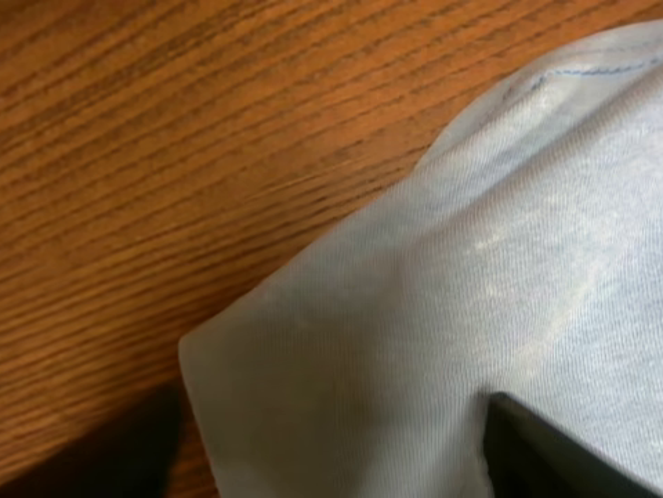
the surface at (292, 303) z-depth: 5 inches
dist the surface at (580, 248) to the surface at (162, 154): 5 inches
distance between the surface at (95, 289) and the surface at (292, 303): 2 inches
the surface at (580, 248) depth estimate: 4 inches
farther of the surface at (631, 451) and the surface at (162, 154): the surface at (162, 154)
distance camera to the surface at (254, 122): 5 inches
depth to the surface at (647, 473): 4 inches
